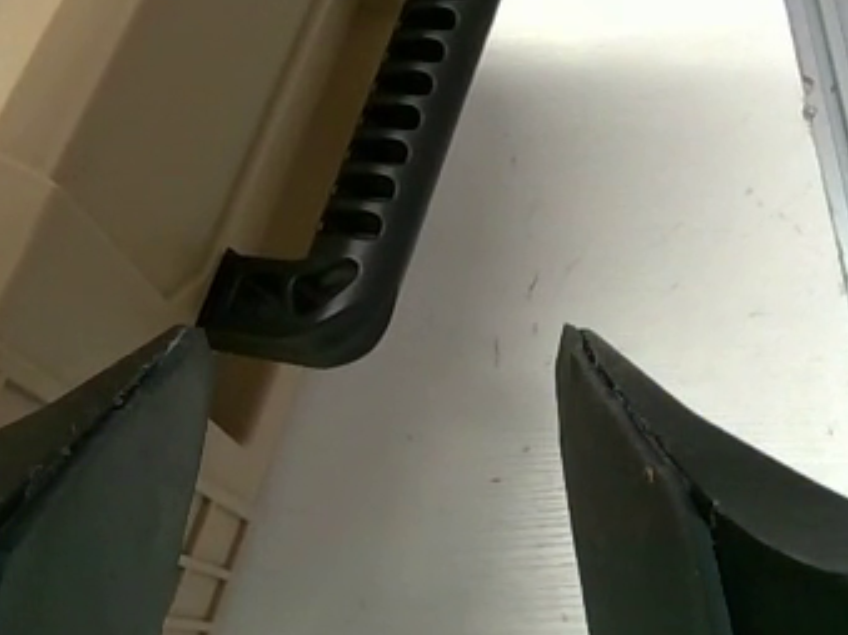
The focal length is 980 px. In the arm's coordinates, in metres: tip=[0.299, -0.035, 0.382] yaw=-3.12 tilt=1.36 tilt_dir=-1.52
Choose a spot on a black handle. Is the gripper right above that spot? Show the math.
Black handle: pixel (313, 311)
Spot straight below the gripper: (538, 616)
Offset right in the picture ≈ -0.026 m
Offset up in the picture ≈ 0.029 m
Picture right, in the arm's axes = (cos(yaw), sin(yaw)) = (cos(-3.12), sin(-3.12)) = (-1.000, -0.022)
Picture up, in the arm's axes = (-sin(yaw), cos(yaw)) = (0.022, -1.000)
Move = offset right × picture right + offset up × picture up = -0.026 × (-1.000, -0.022) + 0.029 × (0.022, -1.000) = (0.027, -0.028) m
Target = tip + move = (0.299, -0.035) + (0.027, -0.028) = (0.326, -0.063) m
Distance to move = √(0.027² + (-0.028)²) = 0.039 m
Lined up (within 0.02 m)? 0.039 ≥ 0.02, so no
